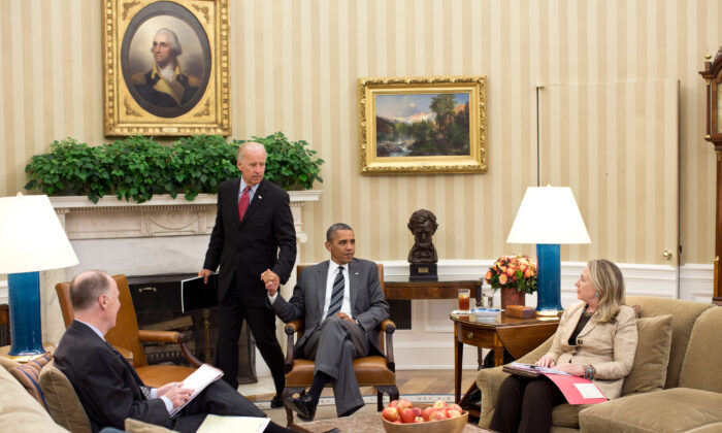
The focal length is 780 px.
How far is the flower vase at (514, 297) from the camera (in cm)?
509.4
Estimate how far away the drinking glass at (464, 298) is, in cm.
514.8
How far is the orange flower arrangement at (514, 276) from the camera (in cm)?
502.0
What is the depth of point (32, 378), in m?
2.949
